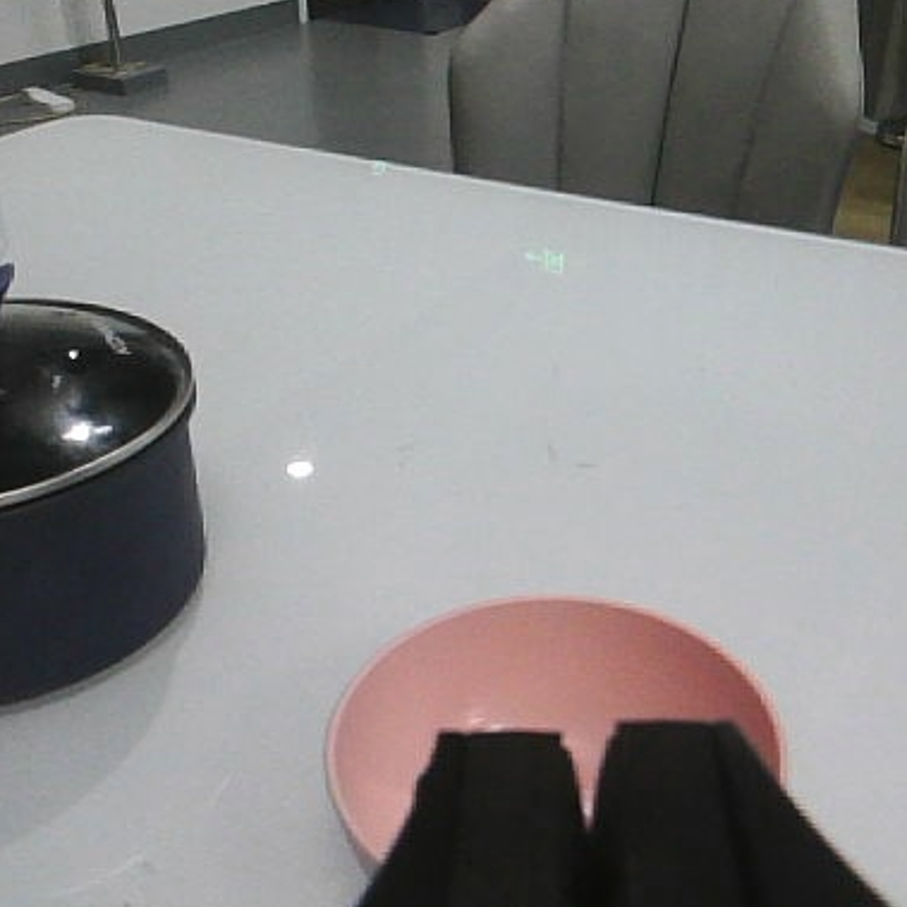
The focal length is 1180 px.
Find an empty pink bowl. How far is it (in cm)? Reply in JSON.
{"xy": [556, 714], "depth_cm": 40.3}
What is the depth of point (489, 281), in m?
0.799
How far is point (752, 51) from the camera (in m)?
1.301
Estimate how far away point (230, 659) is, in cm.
45.9
